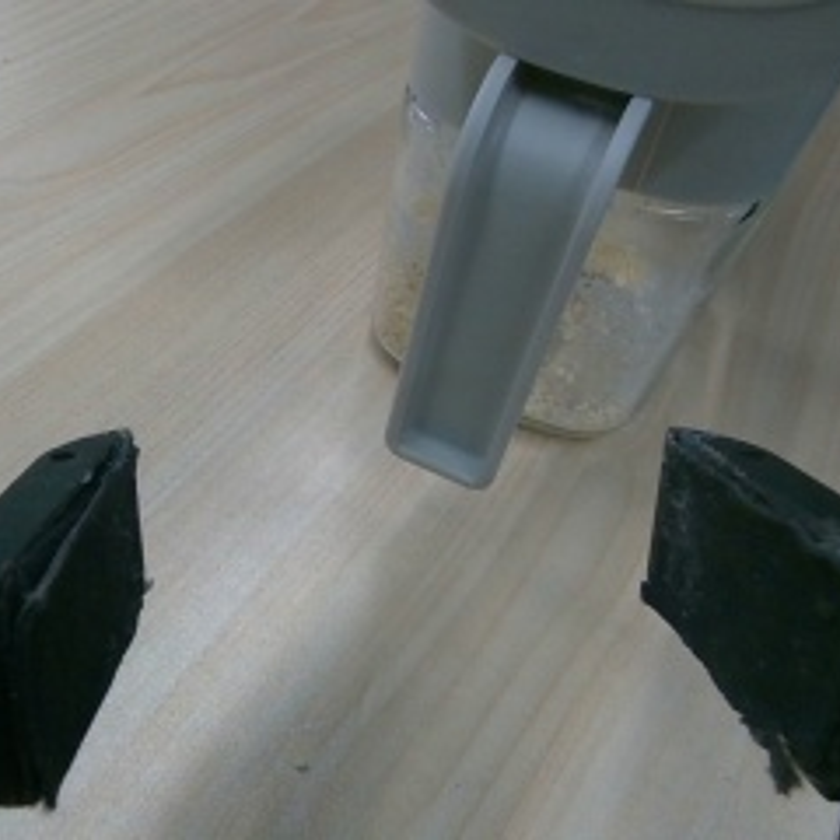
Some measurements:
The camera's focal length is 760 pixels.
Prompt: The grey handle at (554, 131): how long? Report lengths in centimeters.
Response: approximately 6.8cm

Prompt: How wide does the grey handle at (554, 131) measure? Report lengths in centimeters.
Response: approximately 2.2cm

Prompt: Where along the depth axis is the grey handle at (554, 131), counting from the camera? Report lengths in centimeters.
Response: approximately 10.6cm

